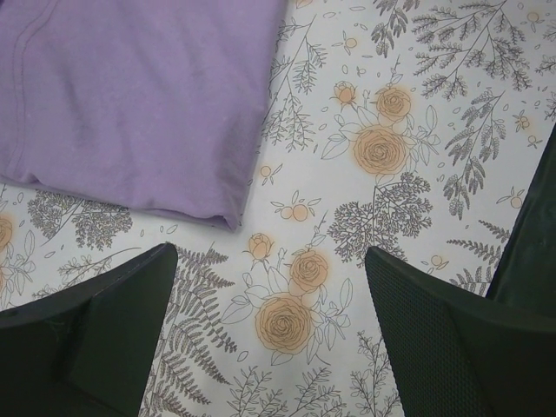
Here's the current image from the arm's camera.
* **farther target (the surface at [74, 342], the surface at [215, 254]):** The surface at [215, 254]
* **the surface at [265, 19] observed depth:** 279 mm
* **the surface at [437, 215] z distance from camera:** 245 mm
